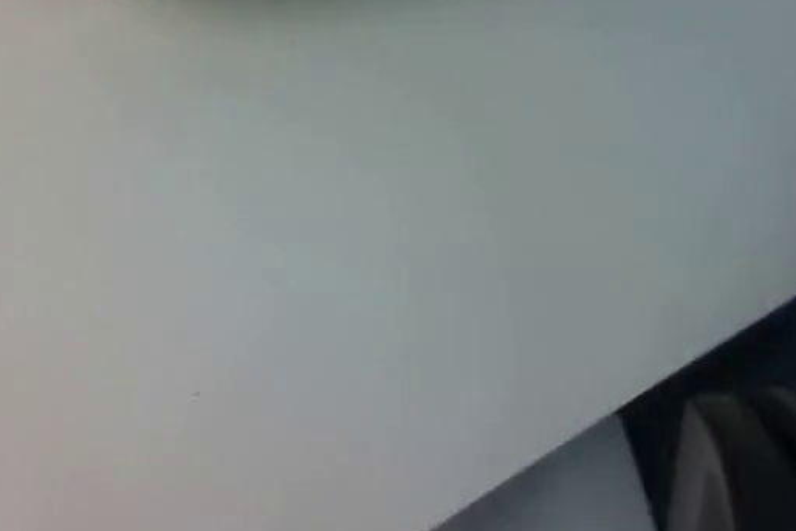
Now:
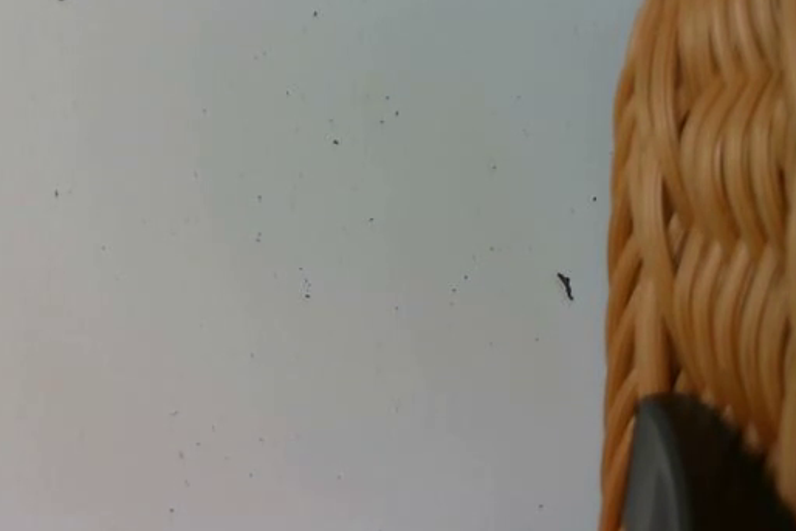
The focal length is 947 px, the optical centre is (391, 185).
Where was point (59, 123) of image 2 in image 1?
out of view
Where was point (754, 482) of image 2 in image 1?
on the gripper
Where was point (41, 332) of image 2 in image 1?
out of view
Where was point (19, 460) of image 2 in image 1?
out of view
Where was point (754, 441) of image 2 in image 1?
on the gripper
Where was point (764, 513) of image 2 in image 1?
on the gripper
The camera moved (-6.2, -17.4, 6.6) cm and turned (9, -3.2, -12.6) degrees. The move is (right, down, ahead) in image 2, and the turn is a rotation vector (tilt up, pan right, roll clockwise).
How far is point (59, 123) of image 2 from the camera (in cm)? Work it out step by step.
In image 1: out of view, so can't triangulate
Depth ~ 25.0 cm
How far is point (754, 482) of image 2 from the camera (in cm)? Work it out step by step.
In image 1: it moves with the camera, so can't triangulate
Depth ~ 9.2 cm
